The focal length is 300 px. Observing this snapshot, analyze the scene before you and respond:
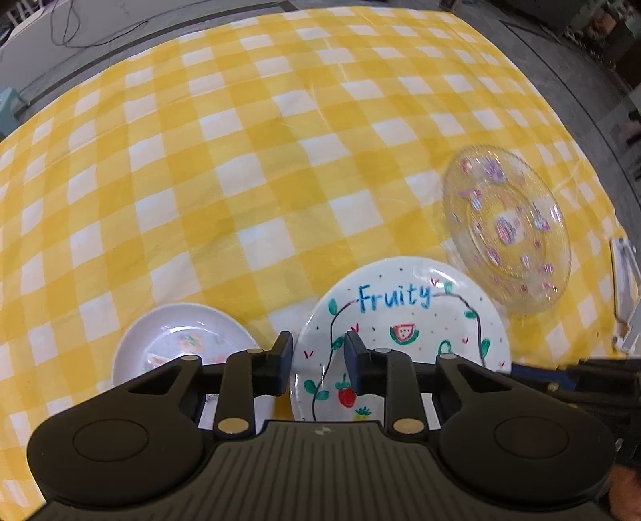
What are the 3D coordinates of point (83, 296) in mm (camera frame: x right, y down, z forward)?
(-169, 20, 160)

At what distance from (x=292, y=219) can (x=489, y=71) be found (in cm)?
35.9

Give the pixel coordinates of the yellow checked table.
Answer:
[240, 160]

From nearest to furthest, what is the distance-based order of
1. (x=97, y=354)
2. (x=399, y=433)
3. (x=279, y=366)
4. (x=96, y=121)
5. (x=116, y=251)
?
(x=399, y=433)
(x=279, y=366)
(x=97, y=354)
(x=116, y=251)
(x=96, y=121)

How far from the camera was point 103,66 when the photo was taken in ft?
2.349

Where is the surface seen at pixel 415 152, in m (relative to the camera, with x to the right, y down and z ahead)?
(0.075, -0.095, 0.229)

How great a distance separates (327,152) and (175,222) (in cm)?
12.1

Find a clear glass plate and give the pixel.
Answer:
[505,229]

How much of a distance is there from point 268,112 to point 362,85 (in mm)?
95

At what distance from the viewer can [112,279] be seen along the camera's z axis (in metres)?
0.167

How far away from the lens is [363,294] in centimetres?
17.0

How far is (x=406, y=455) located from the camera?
0.166 ft

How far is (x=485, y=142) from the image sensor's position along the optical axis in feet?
0.820

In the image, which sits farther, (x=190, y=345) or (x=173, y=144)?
(x=173, y=144)

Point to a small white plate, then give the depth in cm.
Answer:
(176,333), 16.2 cm

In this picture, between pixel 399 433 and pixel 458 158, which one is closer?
pixel 399 433

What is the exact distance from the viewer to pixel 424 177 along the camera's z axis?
8.76 inches

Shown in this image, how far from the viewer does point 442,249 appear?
0.207 meters

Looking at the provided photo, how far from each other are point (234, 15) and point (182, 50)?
102.6cm

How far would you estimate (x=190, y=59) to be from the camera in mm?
231
